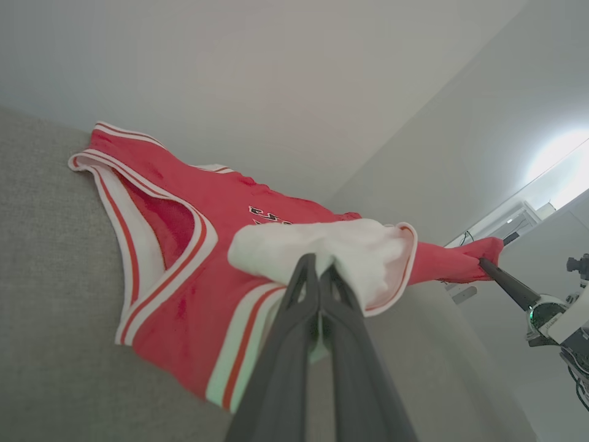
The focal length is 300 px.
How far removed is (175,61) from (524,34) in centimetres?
66.7

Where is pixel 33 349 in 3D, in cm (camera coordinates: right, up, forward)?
(-12.3, -6.1, 14.5)

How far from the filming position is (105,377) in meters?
0.155

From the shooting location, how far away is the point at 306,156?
613 millimetres

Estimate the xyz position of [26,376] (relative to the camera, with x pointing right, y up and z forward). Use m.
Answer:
(-0.120, -0.070, 0.137)

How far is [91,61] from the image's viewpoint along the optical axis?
1.260ft

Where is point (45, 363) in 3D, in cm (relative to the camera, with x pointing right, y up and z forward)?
(-11.7, -6.7, 14.5)

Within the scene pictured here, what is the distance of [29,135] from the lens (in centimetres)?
24.0

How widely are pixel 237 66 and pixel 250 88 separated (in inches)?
1.49

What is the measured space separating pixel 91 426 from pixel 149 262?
101mm

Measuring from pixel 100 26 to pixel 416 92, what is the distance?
1.719ft

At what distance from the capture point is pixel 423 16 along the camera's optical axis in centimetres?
47.8

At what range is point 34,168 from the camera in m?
0.219

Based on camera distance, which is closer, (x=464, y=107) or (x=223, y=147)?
(x=223, y=147)

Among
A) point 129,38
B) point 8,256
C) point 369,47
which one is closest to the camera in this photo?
point 8,256

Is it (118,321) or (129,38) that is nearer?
(118,321)

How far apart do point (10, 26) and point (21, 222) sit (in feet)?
0.967

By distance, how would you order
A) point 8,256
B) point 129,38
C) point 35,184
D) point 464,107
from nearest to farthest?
1. point 8,256
2. point 35,184
3. point 129,38
4. point 464,107

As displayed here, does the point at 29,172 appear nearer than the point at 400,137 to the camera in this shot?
Yes

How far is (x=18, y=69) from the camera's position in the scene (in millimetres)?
364

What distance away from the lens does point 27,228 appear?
0.605ft

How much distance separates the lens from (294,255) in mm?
111

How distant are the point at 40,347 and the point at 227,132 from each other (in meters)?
0.423
